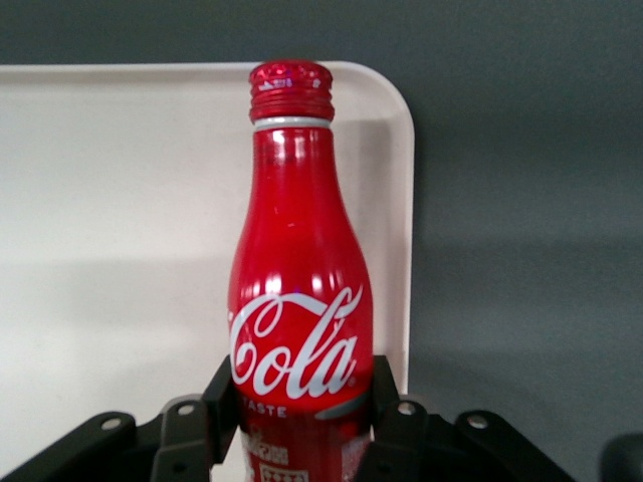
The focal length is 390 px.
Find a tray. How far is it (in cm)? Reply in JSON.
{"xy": [126, 160], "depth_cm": 19.3}
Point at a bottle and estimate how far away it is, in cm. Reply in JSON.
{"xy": [299, 300], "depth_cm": 10.7}
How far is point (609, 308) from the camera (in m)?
0.188
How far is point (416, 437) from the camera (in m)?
0.092
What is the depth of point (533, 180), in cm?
18.6
